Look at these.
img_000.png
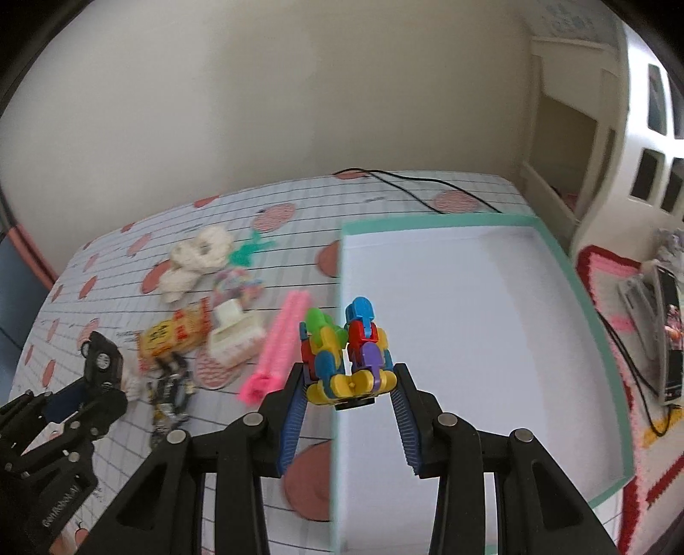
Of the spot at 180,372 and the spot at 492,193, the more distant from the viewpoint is the spot at 492,193.
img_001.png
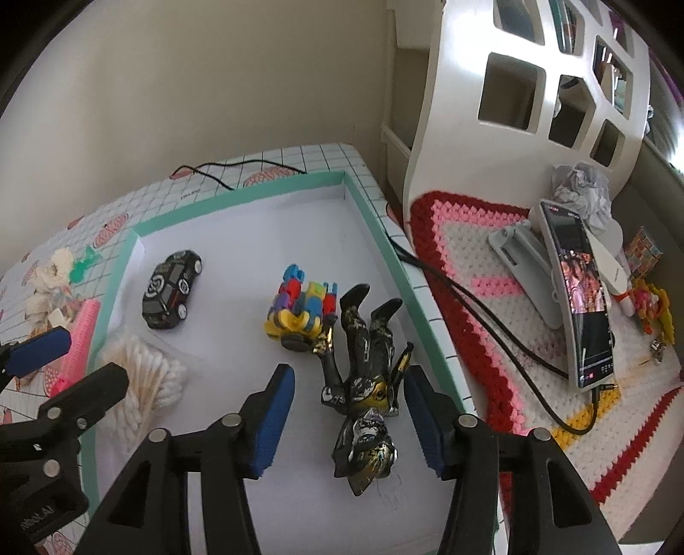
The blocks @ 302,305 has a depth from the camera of 13.8 cm.
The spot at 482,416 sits 14.0 cm from the camera.
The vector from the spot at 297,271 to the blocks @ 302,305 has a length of 2.3 cm.
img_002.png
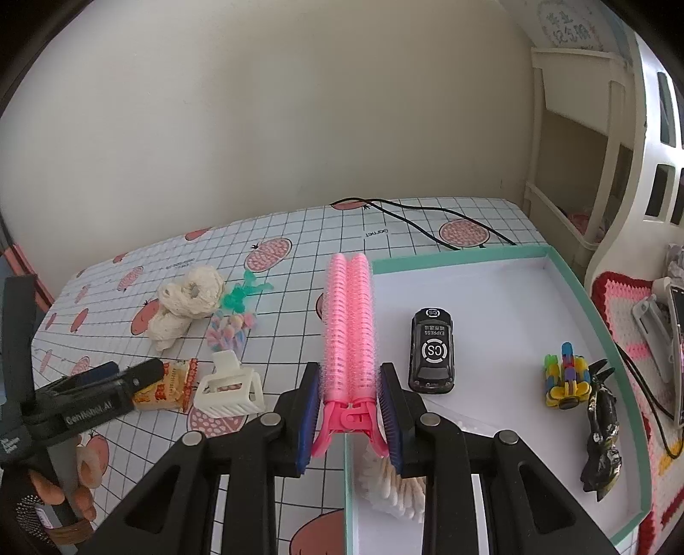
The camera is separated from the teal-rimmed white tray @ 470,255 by 23.6 cm.
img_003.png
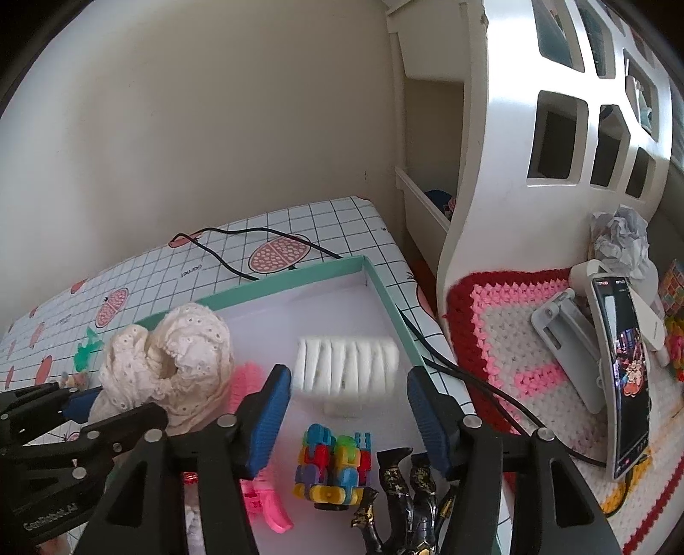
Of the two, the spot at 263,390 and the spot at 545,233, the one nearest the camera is the spot at 263,390.
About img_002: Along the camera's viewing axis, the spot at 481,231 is 30.5 cm out.
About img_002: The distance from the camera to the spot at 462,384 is 17.7 cm.
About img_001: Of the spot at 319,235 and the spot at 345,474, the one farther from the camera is the spot at 319,235.
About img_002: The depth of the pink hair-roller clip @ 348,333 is 11.9 cm.
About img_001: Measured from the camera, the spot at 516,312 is 19.2 cm away.
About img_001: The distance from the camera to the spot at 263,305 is 17.7 cm.
